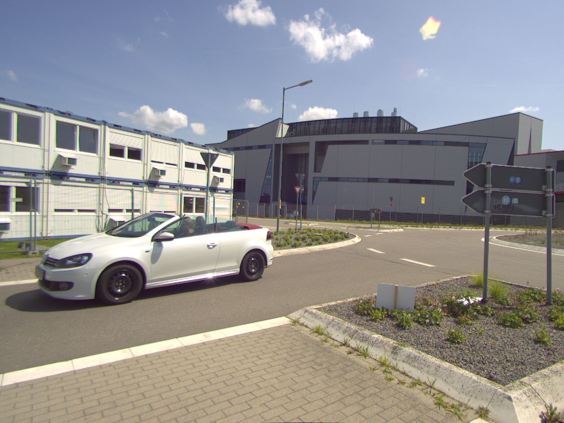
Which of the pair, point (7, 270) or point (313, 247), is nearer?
point (7, 270)

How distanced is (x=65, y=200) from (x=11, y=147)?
9.43ft

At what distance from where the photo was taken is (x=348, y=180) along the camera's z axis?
58561mm

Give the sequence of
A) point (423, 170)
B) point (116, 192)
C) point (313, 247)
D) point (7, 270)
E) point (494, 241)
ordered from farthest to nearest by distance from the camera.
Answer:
point (423, 170), point (116, 192), point (494, 241), point (313, 247), point (7, 270)

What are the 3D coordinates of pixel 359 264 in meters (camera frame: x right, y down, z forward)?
(2.06, 1.34, 9.04)

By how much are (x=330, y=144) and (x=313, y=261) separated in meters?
52.6

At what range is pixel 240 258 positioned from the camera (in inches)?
278

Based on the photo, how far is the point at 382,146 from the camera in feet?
185

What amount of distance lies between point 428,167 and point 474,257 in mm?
48259

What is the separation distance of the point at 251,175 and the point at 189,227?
6459cm

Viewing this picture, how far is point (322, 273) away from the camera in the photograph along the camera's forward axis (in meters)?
7.89

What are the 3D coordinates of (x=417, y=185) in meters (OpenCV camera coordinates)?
(22.21, -4.13, 55.22)

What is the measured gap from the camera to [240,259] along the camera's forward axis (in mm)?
7033

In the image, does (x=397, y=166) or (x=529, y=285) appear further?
(x=397, y=166)

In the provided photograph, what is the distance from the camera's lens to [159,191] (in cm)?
2117

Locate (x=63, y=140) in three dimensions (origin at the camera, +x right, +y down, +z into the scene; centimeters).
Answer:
(-1175, -370, 1964)

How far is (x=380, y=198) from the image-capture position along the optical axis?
186 ft

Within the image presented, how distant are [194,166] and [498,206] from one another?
2050cm

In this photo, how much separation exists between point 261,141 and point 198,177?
46.1m

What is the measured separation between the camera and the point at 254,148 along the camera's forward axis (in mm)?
69698

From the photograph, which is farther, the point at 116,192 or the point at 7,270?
the point at 116,192

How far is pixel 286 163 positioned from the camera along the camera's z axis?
7028cm

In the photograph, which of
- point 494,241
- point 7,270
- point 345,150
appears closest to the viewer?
point 7,270
